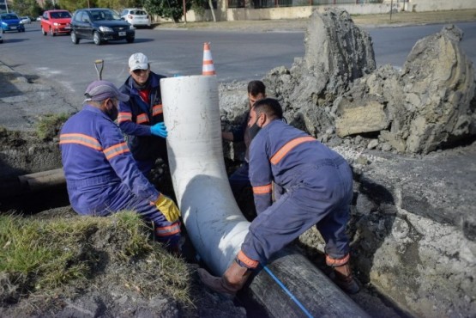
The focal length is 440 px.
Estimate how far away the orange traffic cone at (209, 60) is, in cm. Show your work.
Opposite edges: (208, 42), (208, 75)
Physical size ≈ 34.8 cm
Size in the image = 75 − 42 = 33 px
Depth = focal length × physical size ÷ size in the image = 440 × 34.8 ÷ 33 = 464.0 cm
